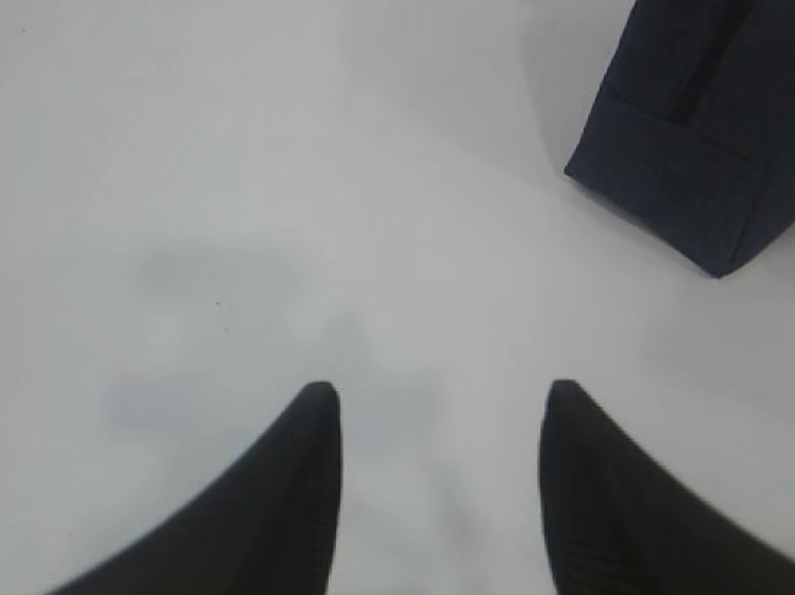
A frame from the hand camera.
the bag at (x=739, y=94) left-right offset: 15.5 cm to the right
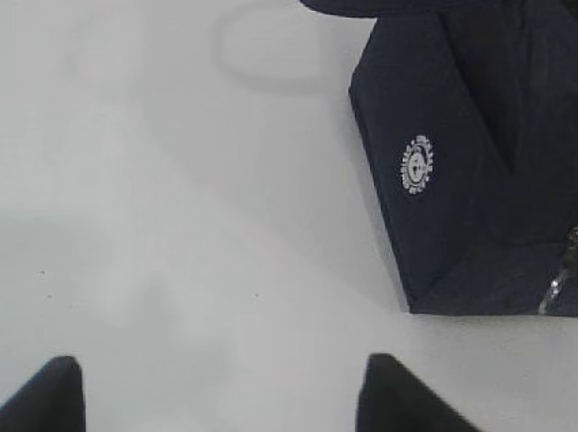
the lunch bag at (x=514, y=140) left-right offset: 13.9 cm to the right
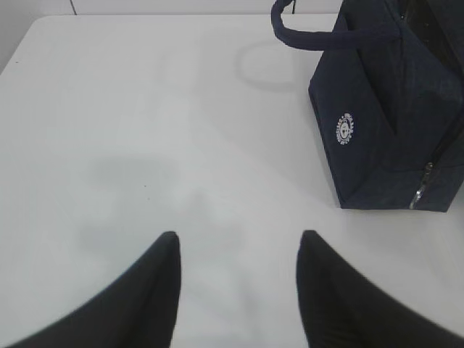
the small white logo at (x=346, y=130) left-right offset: 12.5 cm to the right
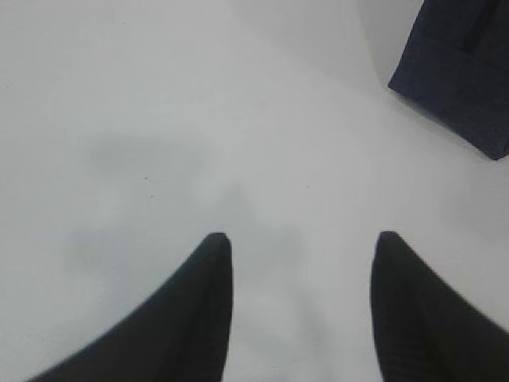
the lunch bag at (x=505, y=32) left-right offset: 15.3 cm to the right
